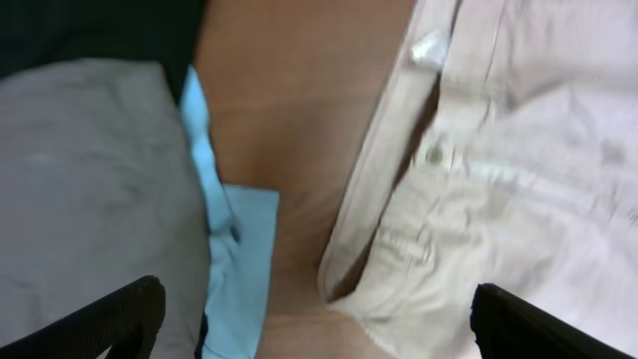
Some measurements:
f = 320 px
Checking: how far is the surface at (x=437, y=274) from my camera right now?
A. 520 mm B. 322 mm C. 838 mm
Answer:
B
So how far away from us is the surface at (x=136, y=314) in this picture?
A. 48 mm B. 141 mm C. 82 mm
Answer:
C
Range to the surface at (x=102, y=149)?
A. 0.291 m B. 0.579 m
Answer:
A
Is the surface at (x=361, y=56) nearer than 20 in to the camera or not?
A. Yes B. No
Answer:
A
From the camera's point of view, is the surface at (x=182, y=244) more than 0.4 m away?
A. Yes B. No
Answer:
B
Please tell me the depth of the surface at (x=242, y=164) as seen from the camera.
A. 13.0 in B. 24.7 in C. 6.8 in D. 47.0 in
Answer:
A
